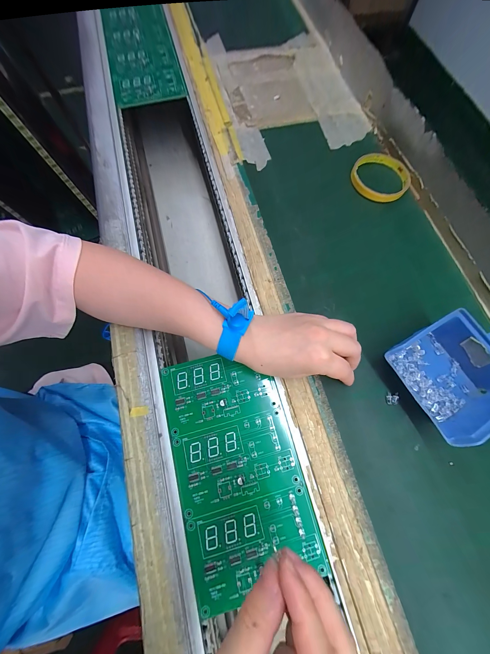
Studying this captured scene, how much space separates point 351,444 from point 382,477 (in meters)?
0.039

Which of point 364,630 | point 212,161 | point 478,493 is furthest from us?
point 212,161

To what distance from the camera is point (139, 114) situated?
1.565 feet

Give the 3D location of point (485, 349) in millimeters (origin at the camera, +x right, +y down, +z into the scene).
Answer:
(240, 22, 225)

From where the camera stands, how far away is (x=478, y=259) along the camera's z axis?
27.6 centimetres

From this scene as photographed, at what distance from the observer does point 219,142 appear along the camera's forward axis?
0.370m

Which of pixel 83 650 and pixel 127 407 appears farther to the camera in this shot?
pixel 83 650

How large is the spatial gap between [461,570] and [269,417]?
21.3 cm

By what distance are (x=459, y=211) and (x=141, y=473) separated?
0.478 meters

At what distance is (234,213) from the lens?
321 mm

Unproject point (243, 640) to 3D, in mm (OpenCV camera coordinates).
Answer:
(-1, 165, 119)

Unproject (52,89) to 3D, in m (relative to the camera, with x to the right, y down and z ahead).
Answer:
(-0.698, -0.858, 0.817)

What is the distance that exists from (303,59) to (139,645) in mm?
1412

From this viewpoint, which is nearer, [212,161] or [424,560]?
[424,560]

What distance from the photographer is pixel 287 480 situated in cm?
23.4

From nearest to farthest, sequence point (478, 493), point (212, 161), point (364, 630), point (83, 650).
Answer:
1. point (364, 630)
2. point (478, 493)
3. point (212, 161)
4. point (83, 650)

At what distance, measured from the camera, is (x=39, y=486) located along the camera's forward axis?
0.228 meters

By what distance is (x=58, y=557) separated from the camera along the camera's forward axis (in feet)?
0.835

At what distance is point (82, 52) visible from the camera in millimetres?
526

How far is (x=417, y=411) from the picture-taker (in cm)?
24.5

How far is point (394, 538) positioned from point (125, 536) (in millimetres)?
358

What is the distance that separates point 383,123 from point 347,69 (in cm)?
14.1
